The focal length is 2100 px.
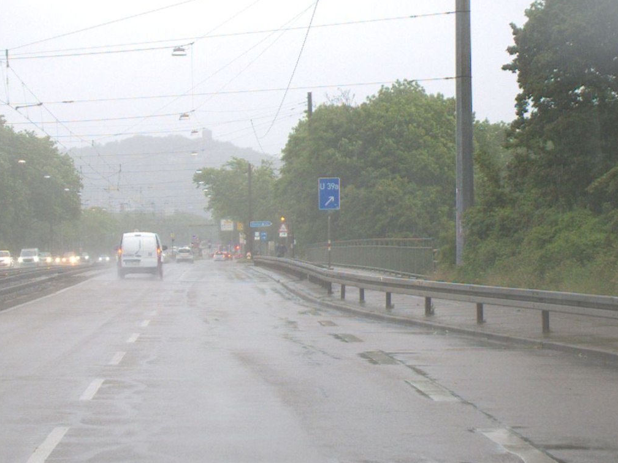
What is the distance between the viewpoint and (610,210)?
47.9m

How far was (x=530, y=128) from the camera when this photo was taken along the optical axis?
50922mm

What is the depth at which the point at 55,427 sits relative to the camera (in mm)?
17364

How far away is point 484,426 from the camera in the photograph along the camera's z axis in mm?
17767

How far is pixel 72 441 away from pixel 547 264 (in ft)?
109

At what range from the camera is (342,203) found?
60.6m

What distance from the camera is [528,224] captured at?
5515cm

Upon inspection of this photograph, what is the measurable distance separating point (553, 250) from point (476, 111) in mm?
11672

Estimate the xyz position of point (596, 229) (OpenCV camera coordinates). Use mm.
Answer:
(6281, -34, 46240)

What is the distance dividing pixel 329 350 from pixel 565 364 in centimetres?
3378

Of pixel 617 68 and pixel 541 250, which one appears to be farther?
pixel 541 250

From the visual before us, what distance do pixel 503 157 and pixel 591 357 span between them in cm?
2896

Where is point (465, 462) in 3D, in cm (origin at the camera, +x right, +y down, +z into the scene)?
(111, 163, 1498)

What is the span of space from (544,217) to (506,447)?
39604mm

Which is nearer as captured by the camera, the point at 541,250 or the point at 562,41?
the point at 562,41

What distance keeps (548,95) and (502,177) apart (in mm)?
7527

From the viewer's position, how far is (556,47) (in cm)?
4966

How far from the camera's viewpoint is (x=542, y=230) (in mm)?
54022

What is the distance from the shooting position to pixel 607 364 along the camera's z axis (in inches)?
1061

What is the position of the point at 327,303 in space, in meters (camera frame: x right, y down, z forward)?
(0.52, 2.07, 60.63)
